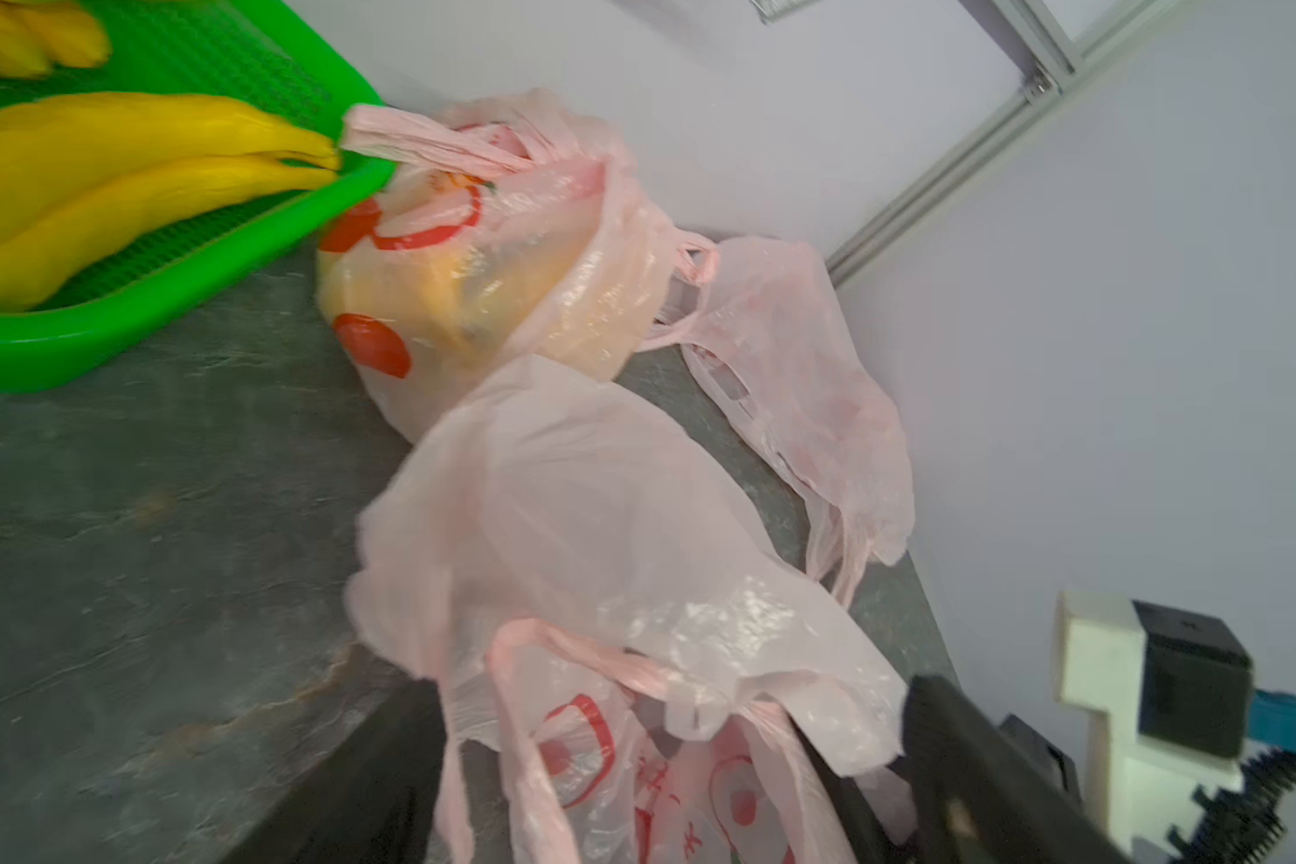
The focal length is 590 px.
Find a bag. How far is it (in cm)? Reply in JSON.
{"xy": [515, 251], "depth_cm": 36.5}
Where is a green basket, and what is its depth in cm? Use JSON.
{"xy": [230, 47], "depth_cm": 36.7}
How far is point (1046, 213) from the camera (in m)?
0.707
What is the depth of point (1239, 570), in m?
0.532
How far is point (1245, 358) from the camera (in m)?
0.555
